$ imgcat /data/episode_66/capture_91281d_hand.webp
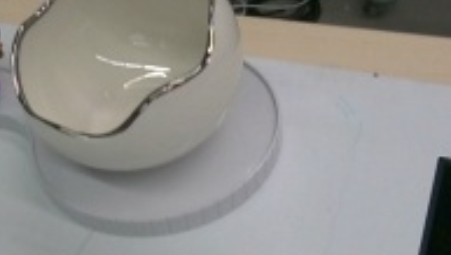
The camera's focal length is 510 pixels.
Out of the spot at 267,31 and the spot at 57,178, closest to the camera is the spot at 57,178.
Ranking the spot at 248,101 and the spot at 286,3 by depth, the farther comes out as the spot at 286,3.
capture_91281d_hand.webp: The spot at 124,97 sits 344 millimetres from the camera.
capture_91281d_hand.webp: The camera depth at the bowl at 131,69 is 343 millimetres.
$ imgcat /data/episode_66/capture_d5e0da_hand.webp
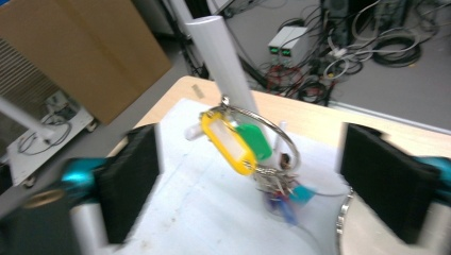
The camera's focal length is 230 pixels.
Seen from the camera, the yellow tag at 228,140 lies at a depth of 144 millimetres.
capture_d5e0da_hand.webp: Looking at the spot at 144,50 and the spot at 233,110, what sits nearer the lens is the spot at 233,110.
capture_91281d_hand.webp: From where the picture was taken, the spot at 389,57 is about 413 millimetres away.
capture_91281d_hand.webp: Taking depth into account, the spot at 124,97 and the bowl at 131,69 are 20 millimetres apart.
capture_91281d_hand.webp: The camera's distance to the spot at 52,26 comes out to 310 millimetres.
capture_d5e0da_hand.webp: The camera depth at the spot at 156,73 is 1855 millimetres.
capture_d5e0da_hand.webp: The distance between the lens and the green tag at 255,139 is 151 millimetres.
